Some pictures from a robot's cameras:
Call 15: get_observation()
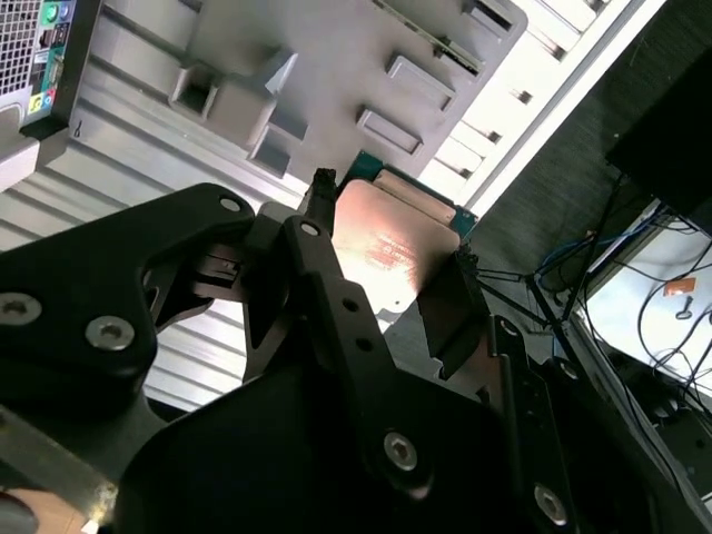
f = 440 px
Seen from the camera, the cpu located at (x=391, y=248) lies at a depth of 0.145 meters.
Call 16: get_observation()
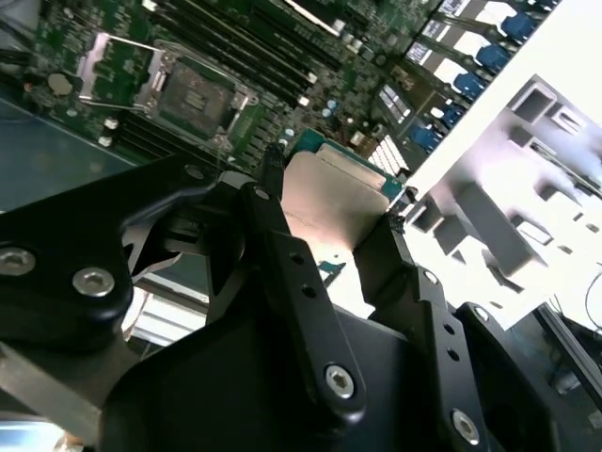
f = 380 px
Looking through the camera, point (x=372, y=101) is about 0.358 meters away.
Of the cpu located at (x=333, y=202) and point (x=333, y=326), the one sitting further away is the cpu located at (x=333, y=202).
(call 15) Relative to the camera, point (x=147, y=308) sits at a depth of 0.070 meters.
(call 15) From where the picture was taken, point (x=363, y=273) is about 0.150 meters away.
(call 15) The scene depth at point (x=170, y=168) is 0.404 meters.
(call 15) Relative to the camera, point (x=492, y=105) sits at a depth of 0.371 meters.
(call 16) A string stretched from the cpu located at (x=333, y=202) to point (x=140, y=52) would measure 0.285 meters.
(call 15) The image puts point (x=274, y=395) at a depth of 0.070 meters.
